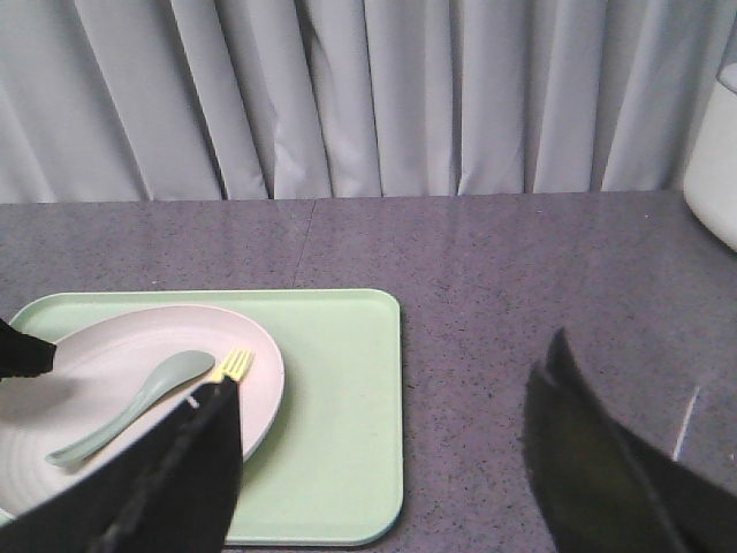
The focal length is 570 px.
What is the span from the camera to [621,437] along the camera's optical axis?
8.5 centimetres

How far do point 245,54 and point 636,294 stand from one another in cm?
52.0

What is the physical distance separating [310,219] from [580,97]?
0.364 m

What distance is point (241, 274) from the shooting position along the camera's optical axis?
63.6cm

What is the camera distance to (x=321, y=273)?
0.629 meters

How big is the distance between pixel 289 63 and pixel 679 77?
1.512 ft

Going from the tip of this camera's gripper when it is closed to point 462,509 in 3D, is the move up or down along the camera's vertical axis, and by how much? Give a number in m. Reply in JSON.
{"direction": "down", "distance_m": 0.133}

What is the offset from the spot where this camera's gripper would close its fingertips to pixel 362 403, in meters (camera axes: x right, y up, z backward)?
(-0.005, -0.082, -0.344)

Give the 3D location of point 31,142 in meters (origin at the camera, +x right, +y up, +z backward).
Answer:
(-0.443, 0.161, -0.761)

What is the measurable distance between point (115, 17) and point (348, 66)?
269mm

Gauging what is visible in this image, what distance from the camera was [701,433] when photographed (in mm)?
426

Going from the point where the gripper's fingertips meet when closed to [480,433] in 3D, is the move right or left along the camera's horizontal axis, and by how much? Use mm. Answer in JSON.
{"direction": "right", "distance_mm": 86}

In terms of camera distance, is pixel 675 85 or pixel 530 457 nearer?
pixel 530 457

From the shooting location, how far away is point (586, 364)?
0.492 metres

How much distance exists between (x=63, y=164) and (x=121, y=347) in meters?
0.385

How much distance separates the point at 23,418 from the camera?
0.445 m

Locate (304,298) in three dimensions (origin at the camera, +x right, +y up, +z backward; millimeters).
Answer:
(-62, -37, -579)

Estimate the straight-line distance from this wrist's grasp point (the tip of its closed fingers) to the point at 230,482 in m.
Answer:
0.031

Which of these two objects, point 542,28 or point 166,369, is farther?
point 542,28

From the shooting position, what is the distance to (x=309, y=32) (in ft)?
2.239

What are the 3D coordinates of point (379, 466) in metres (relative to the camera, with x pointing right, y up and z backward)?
(0.011, -0.146, -0.411)

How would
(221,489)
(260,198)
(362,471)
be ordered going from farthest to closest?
(260,198) > (362,471) > (221,489)

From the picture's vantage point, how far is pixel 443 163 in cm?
75.6

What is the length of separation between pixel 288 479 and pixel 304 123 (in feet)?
1.528

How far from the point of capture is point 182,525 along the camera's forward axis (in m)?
0.087

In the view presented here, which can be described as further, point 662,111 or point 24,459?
point 662,111

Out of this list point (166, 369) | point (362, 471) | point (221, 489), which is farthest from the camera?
point (166, 369)
